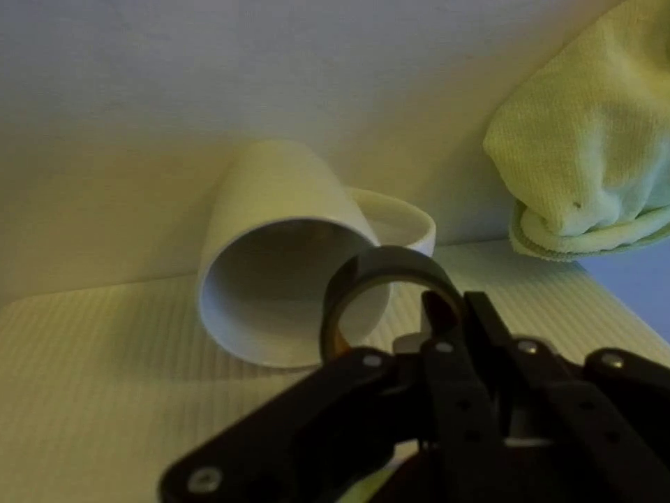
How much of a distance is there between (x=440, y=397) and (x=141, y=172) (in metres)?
0.24

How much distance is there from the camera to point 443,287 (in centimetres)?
15.8

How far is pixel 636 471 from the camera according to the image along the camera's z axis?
7.5 centimetres

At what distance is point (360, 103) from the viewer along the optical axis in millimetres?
285

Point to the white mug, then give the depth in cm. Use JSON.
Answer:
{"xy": [278, 185], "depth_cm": 22.3}

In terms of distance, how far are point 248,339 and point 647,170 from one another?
0.23 metres

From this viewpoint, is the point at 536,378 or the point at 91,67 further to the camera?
the point at 91,67

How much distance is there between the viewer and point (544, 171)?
0.27 meters

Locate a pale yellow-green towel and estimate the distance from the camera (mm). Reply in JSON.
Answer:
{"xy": [613, 133], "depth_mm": 264}

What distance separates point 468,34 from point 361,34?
0.06 metres

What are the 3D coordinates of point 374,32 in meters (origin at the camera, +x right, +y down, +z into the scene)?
(0.021, -0.113, 0.264)

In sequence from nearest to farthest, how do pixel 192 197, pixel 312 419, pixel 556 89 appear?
pixel 312 419
pixel 556 89
pixel 192 197

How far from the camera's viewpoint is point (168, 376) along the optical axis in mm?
256

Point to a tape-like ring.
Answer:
(397, 260)

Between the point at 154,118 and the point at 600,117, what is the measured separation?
0.23m

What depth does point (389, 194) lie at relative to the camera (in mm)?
321

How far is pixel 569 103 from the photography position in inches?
10.41

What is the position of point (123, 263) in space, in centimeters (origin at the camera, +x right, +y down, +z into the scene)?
(-12.8, 0.7, 31.8)

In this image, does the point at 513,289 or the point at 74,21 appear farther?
the point at 513,289

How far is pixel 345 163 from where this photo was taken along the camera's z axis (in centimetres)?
30.4
